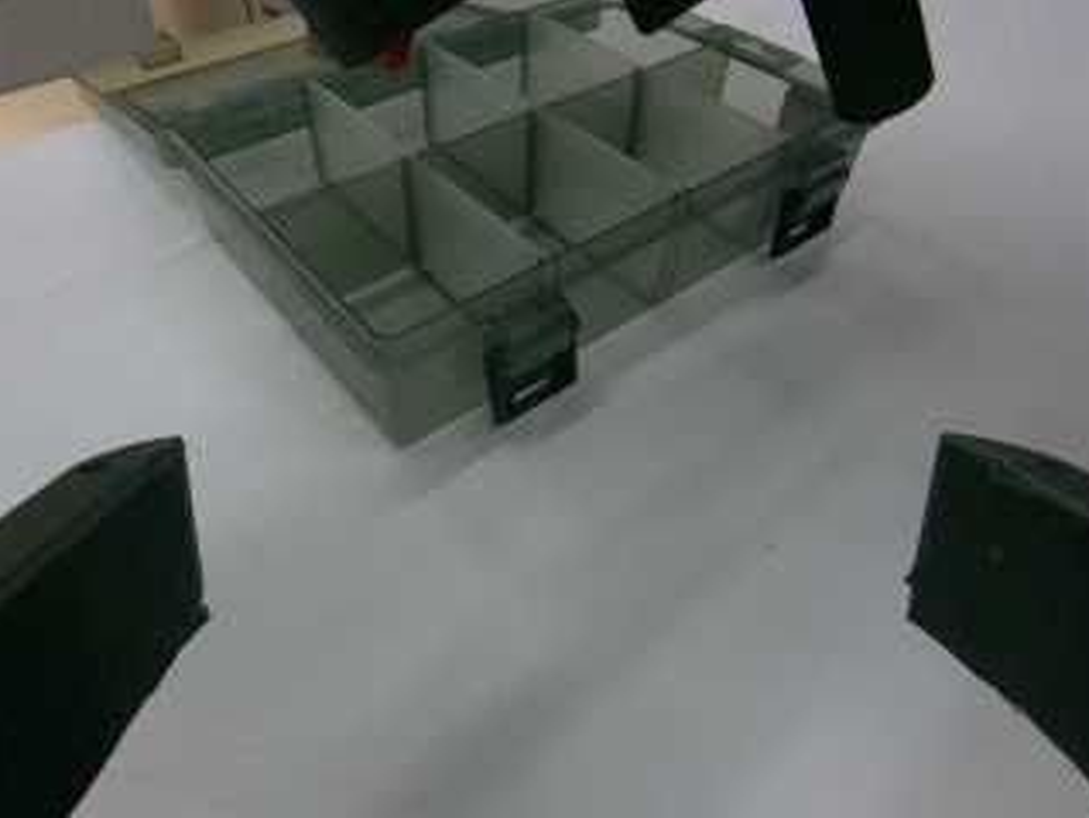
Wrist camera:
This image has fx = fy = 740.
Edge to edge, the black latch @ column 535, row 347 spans 2.5 centimetres.
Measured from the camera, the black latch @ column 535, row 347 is 18.6 centimetres away.
